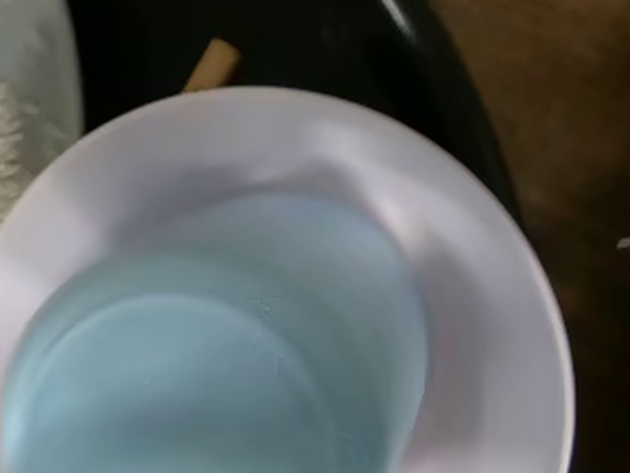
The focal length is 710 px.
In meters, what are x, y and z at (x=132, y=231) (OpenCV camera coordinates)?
(-0.036, -0.001, 0.138)

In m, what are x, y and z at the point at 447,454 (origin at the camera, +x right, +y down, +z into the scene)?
(0.025, 0.042, 0.136)

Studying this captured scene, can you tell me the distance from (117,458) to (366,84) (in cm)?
11.0

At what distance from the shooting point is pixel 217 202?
13.3 cm

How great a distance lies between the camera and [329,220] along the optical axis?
131 millimetres

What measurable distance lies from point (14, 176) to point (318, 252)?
0.103 m

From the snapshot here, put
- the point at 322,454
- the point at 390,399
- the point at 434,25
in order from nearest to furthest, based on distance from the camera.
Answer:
the point at 322,454 → the point at 390,399 → the point at 434,25

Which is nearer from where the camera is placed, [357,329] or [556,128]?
[357,329]

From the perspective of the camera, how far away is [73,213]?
0.139 m

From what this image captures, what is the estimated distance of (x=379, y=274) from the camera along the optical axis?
129 mm

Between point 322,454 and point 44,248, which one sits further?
point 44,248

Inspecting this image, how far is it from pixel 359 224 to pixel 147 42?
0.271 ft

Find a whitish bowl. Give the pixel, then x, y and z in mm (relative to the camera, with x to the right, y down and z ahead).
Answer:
[517,384], at (37, 27, 130)

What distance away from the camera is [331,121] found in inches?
5.26

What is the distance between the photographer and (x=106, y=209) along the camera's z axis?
13.9cm

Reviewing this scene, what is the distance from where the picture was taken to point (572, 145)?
0.176 metres

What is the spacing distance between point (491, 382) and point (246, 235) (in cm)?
5.4

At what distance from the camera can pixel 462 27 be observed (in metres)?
0.174
